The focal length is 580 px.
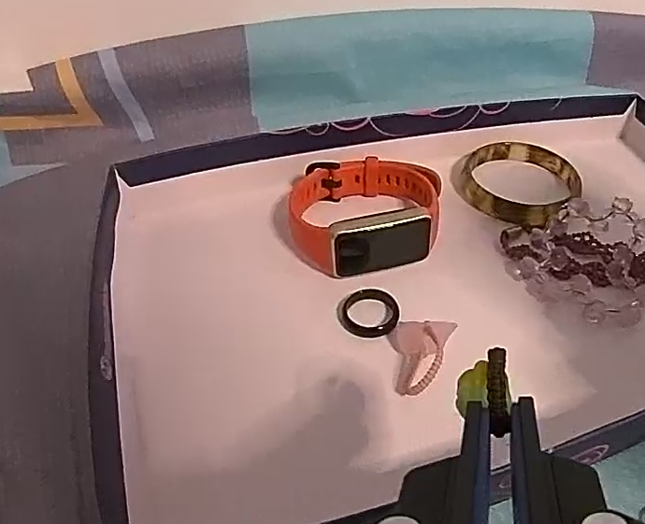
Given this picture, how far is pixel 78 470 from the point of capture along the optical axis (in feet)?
0.60

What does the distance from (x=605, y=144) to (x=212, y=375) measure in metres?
0.26

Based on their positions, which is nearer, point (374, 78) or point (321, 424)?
point (321, 424)

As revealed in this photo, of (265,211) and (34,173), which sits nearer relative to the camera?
(265,211)

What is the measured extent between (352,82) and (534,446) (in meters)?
0.31

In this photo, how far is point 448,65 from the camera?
372 millimetres

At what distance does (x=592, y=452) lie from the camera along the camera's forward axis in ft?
0.52

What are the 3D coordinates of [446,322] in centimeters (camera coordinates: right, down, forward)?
(4.5, 2.2, 20.7)

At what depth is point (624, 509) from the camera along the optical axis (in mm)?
157

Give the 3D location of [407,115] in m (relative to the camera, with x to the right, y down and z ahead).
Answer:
(0.041, -0.074, 0.283)

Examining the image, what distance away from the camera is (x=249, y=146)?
0.896ft

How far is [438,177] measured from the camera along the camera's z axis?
263 mm

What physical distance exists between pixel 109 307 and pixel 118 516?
0.282 feet

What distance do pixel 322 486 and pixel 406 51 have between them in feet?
0.94

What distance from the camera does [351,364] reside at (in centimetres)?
20.8

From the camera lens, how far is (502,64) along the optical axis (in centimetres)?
37.8

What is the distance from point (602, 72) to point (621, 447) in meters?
0.34

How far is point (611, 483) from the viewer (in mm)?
165

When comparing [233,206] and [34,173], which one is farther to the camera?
[34,173]

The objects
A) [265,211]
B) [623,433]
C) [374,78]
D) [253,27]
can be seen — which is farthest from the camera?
[374,78]

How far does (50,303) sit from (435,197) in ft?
0.59

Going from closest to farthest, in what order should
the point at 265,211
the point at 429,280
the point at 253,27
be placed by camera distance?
the point at 429,280
the point at 265,211
the point at 253,27

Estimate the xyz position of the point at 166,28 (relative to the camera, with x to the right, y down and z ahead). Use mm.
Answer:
(-107, -144, 338)
